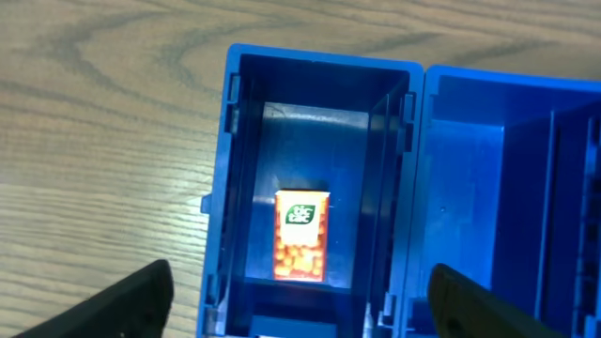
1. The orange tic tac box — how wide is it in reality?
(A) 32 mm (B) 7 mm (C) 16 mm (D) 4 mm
A
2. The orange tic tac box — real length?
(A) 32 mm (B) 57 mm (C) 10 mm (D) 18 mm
B
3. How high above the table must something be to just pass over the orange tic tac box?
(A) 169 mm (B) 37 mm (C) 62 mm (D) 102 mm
B
